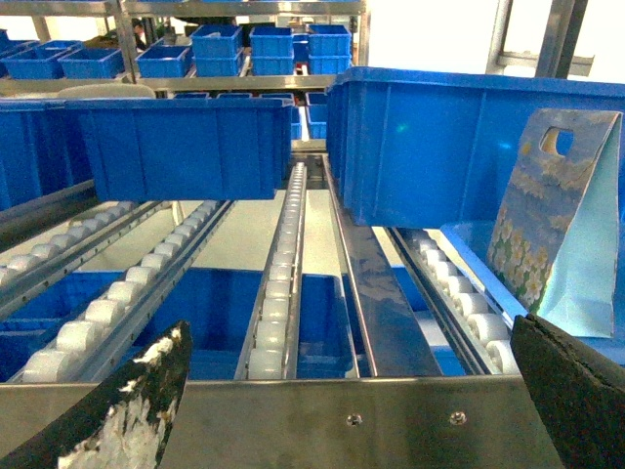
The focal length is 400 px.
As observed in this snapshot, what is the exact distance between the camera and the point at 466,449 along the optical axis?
20.8 cm

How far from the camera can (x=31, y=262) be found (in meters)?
0.45

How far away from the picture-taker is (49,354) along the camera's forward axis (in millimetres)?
278

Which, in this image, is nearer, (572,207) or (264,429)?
(264,429)

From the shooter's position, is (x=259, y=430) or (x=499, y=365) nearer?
(x=259, y=430)

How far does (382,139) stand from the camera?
1.386 ft

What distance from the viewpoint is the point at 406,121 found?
0.42m

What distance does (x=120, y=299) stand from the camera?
366 millimetres

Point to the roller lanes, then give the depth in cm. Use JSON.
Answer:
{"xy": [278, 283], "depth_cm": 38.2}

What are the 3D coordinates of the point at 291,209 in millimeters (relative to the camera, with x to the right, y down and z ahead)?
(-54, -56, 646)

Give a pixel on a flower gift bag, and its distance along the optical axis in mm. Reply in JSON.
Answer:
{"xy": [558, 230], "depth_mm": 270}

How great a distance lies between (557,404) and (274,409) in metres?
0.15

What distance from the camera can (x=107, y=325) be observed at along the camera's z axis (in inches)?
13.07

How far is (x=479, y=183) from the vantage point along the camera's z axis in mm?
448

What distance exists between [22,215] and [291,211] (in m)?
0.39

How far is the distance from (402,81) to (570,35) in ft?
2.18

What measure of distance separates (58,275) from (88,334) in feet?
0.77

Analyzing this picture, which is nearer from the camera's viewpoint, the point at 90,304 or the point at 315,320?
the point at 90,304

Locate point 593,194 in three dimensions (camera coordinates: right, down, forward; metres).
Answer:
(0.170, -0.031, 0.248)
